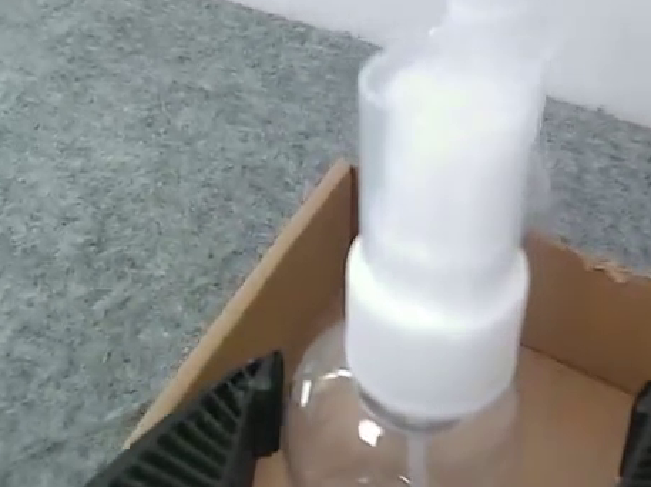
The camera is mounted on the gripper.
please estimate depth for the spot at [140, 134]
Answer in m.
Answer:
0.29
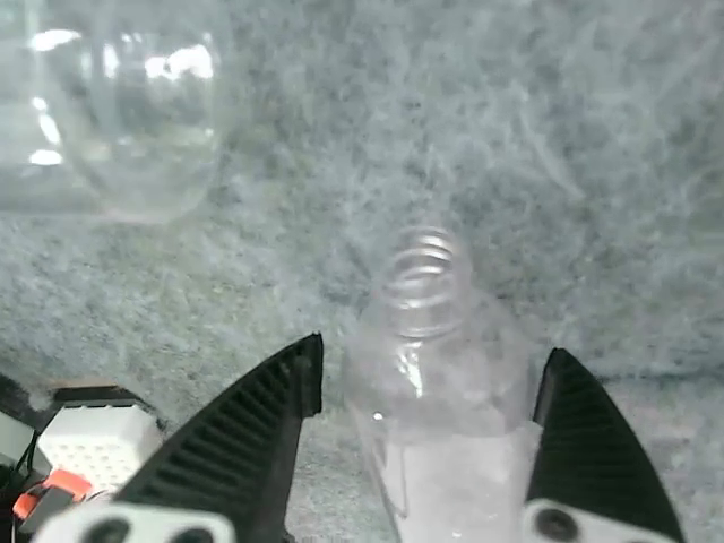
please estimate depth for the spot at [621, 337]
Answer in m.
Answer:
0.13
